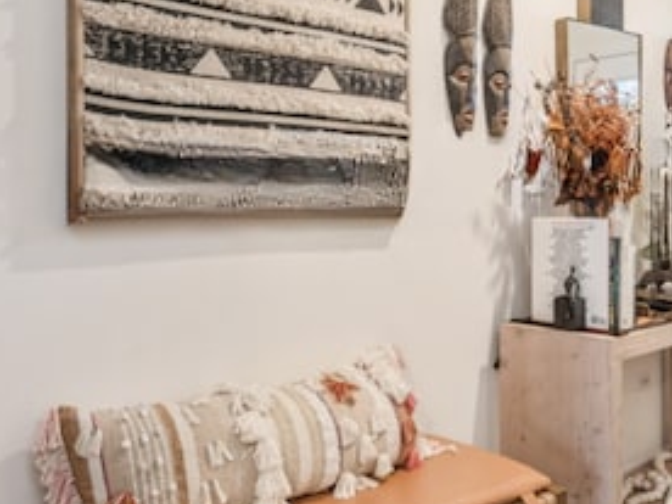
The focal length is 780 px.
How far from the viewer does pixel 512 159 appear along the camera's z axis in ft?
9.01

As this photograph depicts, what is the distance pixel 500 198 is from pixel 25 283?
167 cm

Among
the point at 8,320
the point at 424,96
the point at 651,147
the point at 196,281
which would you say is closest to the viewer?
the point at 8,320

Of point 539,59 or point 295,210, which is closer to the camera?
point 295,210

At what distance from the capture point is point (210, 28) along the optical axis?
71.7 inches

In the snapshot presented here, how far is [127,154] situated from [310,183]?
0.54 meters

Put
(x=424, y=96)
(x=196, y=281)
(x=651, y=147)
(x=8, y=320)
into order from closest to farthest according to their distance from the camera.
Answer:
(x=8, y=320)
(x=196, y=281)
(x=424, y=96)
(x=651, y=147)

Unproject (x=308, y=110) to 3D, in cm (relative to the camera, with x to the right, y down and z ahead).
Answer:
(-8, -38, 203)

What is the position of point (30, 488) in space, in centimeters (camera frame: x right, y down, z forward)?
(-65, 49, 166)

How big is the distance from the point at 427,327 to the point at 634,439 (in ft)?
4.95

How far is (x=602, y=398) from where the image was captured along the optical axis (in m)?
2.40

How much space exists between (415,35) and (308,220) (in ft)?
2.34

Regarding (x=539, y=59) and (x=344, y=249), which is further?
(x=539, y=59)

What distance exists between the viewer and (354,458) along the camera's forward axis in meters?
1.97

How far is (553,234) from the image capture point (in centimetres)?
261

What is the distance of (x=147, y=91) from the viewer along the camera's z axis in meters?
1.72

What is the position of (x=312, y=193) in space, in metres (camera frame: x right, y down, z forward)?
(-0.06, -0.16, 2.08)

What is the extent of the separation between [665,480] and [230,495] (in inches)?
85.1

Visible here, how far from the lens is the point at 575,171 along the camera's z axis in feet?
8.49

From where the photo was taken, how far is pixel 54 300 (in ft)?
5.47

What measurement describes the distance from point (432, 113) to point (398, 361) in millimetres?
787

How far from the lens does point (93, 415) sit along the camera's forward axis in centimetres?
163

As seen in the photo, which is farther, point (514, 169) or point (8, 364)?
point (514, 169)
